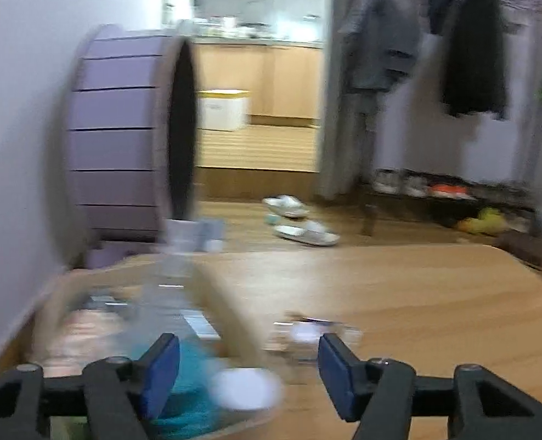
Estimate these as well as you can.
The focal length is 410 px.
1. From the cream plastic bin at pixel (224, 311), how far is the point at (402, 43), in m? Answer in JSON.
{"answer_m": 1.68}
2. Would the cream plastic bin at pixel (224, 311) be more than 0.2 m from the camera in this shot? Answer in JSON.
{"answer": true}
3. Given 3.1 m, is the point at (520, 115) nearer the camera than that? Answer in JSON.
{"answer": true}
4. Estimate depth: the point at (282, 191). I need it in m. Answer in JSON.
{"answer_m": 2.21}
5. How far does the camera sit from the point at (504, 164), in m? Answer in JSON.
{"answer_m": 2.10}
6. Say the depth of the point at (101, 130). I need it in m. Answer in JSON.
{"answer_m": 1.01}
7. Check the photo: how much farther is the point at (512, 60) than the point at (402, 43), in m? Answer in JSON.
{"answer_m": 0.27}
